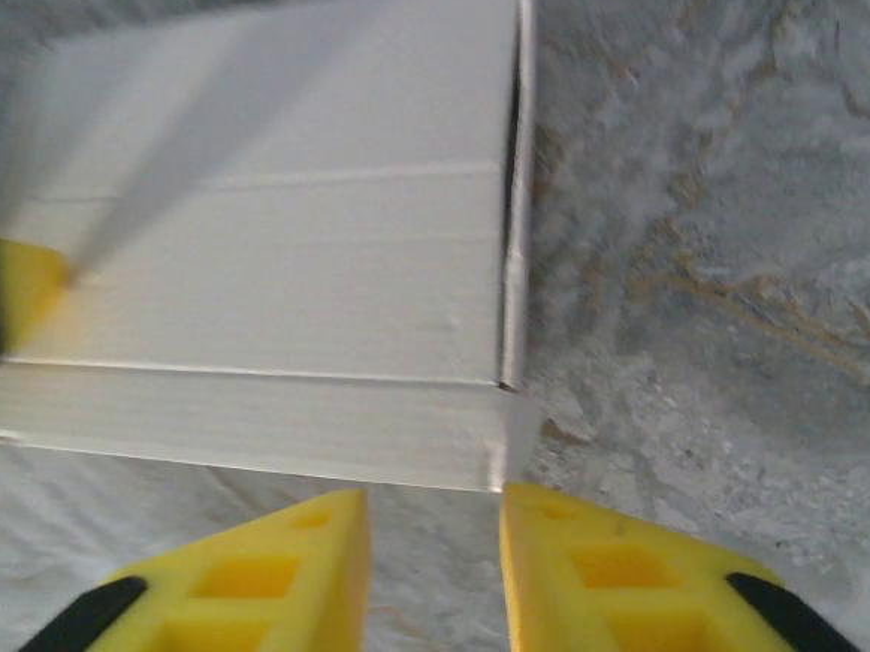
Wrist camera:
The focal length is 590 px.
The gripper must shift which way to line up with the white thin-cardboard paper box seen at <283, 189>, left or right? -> left
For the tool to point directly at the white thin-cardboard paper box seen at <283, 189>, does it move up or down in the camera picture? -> up
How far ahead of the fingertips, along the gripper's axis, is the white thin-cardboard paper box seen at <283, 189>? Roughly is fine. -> 11 centimetres
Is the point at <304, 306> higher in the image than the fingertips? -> yes
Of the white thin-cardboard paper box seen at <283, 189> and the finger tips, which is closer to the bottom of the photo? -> the finger tips
